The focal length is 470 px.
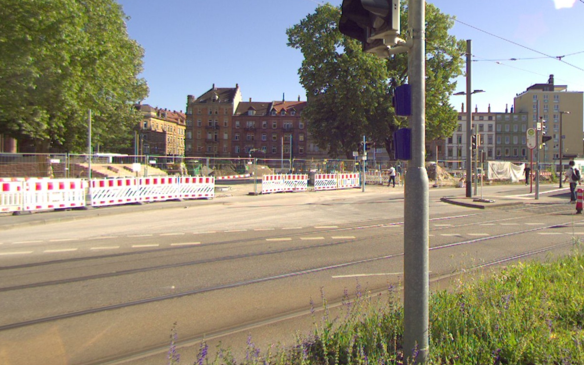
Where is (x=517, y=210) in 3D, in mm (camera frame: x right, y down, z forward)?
(7386, 884, 14851)

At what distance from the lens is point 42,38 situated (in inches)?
993

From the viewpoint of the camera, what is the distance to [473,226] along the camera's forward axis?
10.8 m

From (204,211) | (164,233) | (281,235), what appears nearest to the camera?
(281,235)

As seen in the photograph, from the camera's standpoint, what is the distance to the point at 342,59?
47822 millimetres

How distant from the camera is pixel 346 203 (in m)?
18.0

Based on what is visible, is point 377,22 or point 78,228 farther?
point 78,228

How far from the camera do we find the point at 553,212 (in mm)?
14065

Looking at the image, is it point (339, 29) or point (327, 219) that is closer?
point (339, 29)

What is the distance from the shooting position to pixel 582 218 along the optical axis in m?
12.4

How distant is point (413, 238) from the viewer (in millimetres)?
9253

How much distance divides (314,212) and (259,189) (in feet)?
43.5

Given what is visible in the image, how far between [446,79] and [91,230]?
5009 centimetres

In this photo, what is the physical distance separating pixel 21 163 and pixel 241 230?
2239 inches

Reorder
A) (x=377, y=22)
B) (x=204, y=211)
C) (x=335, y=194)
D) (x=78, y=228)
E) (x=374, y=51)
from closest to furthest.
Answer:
(x=377, y=22) → (x=374, y=51) → (x=78, y=228) → (x=204, y=211) → (x=335, y=194)

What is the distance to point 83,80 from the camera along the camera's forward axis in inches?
1207

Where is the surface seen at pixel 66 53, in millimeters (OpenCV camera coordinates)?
(-11773, -6555, 26198)

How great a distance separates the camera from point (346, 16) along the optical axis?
279 cm

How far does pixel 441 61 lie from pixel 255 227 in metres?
49.5

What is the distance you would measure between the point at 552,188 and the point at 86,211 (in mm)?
22901

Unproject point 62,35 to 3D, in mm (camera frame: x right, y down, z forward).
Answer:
(-11791, -7361, 25754)

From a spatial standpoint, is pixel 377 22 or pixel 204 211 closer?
pixel 377 22

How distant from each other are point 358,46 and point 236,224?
902 cm
